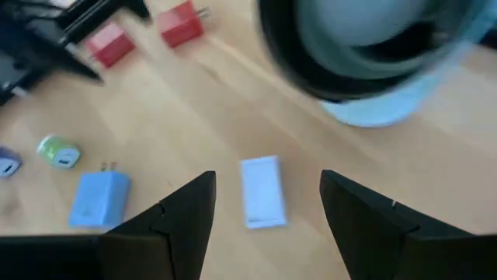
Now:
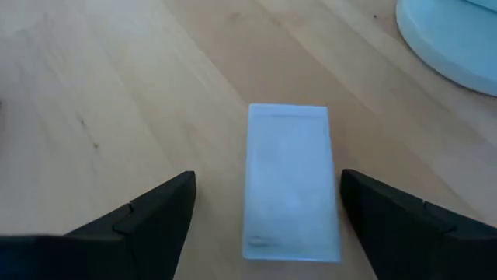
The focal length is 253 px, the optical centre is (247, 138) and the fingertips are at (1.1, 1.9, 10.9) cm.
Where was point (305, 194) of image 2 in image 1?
[268, 197]
